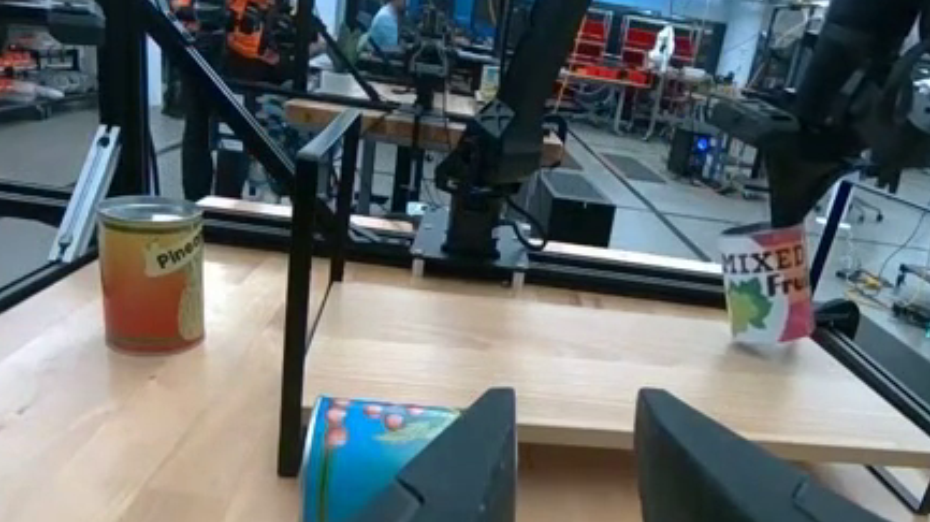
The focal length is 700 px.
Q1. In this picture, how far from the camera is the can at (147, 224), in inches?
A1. About 18.0 inches from the camera.

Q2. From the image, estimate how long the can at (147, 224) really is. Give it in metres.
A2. It comes to about 0.108 metres.

